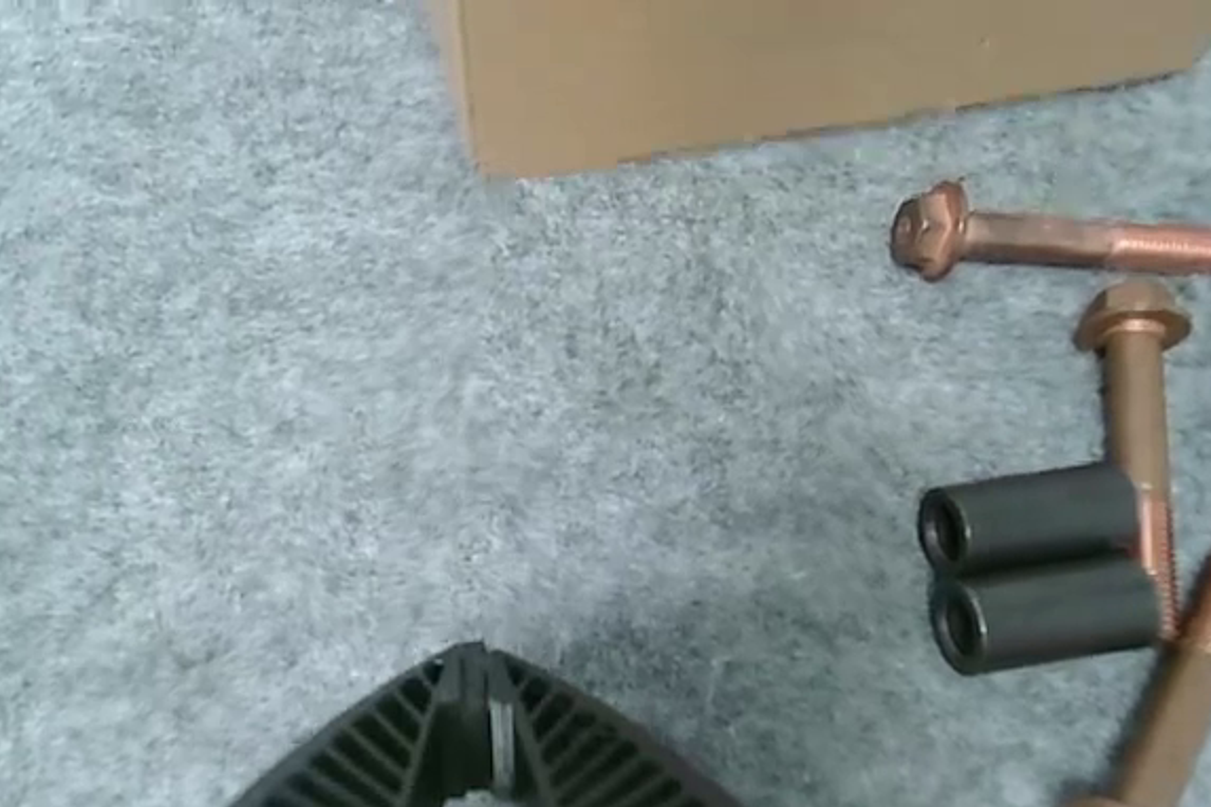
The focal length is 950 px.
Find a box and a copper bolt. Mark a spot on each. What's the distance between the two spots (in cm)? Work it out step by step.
Box: pixel (565, 85), depth ≈ 20.4 cm
Copper bolt: pixel (937, 231), depth ≈ 20.2 cm
Offset across the image ≈ 8.5 cm
Depth offset = 20.4 − 20.2 = 0.2 cm
Straight-line distance = √(offset across the image² + depth offset²) = √(8.5² + 0.2²) = 8.5 cm
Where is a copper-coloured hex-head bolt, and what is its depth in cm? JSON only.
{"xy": [1133, 322], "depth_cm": 19.6}
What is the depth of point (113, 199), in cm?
22.0
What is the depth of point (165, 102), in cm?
23.3
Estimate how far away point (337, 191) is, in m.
0.223
